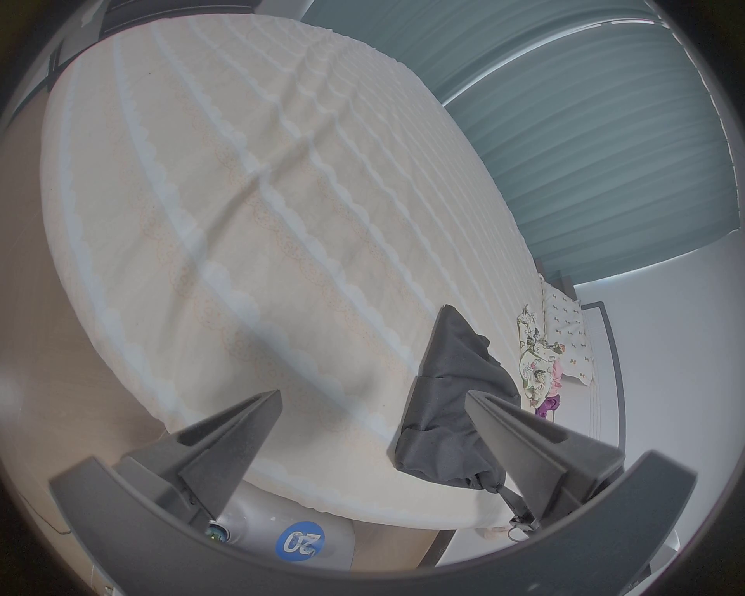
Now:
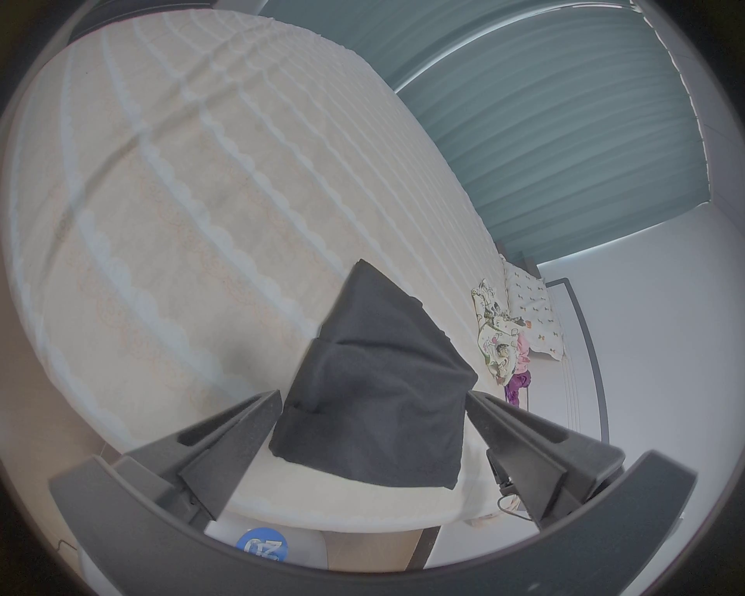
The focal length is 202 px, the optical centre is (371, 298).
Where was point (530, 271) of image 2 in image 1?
[567, 292]
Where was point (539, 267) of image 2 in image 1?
[576, 288]
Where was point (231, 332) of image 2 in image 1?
[371, 378]
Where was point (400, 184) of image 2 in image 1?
[466, 219]
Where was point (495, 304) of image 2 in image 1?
[535, 330]
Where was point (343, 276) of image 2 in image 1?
[436, 321]
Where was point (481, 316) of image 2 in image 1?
[524, 343]
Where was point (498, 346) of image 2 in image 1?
[536, 371]
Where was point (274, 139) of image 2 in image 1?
[377, 185]
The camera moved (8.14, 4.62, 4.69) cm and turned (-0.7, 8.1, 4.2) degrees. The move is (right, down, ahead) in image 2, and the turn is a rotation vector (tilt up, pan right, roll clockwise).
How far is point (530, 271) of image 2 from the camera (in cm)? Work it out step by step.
Match in image 1: (567, 292)
Lens distortion: too large to triangulate
Estimated depth ≈ 140.3 cm
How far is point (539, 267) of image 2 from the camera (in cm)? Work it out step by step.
Match in image 1: (576, 288)
Lens distortion: too large to triangulate
Estimated depth ≈ 147.4 cm
